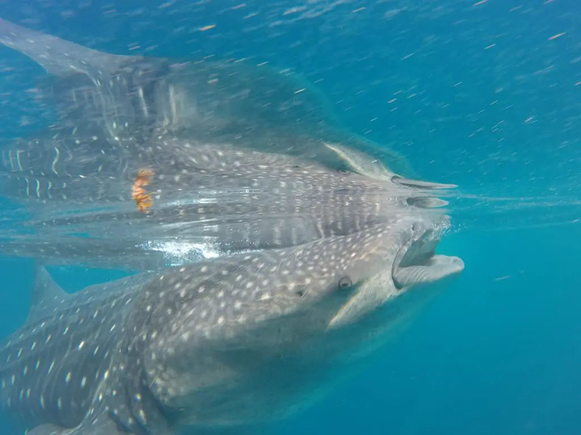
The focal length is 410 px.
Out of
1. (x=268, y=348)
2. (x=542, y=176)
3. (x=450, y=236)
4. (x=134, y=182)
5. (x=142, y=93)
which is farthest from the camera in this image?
(x=450, y=236)

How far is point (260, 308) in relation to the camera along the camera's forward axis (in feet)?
13.7

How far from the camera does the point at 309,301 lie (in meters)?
4.08

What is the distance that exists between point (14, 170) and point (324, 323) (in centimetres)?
621

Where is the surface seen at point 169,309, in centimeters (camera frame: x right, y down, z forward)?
(-147, 112, 503)

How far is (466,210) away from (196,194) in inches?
513

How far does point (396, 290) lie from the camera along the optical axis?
412 centimetres

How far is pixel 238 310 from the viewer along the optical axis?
170 inches

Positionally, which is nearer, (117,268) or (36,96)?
(36,96)

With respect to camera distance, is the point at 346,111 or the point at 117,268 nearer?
the point at 346,111

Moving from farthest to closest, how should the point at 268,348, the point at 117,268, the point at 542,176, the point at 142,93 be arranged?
the point at 117,268
the point at 542,176
the point at 142,93
the point at 268,348

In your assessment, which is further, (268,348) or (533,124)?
(533,124)

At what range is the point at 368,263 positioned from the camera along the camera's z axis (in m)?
4.14

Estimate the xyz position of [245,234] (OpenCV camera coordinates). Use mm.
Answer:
(-983, 369, 9125)

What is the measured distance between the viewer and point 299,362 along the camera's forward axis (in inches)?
166

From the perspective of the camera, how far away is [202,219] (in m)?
9.70

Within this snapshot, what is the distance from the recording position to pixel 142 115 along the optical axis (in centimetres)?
525

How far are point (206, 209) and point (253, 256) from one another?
4.02m

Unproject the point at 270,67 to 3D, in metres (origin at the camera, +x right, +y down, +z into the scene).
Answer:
(-0.22, -1.69, 4.64)

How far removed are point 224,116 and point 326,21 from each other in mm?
1977

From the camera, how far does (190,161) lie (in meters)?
6.59

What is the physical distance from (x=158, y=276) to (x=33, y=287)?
6.54 metres

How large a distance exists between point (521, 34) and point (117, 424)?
21.2 feet
